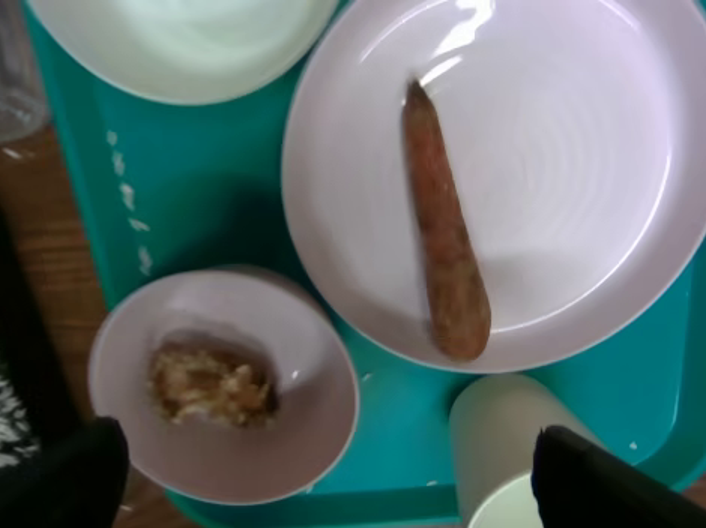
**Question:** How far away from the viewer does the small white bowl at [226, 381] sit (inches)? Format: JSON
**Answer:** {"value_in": 9.6}

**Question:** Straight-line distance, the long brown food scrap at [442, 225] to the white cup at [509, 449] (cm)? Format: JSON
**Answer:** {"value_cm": 9.7}

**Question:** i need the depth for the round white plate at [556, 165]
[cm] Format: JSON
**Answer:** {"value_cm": 22.0}

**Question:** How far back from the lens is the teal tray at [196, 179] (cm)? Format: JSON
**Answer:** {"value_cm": 23.4}

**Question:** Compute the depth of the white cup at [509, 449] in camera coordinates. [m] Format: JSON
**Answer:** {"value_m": 0.197}

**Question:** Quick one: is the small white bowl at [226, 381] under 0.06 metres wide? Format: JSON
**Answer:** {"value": false}

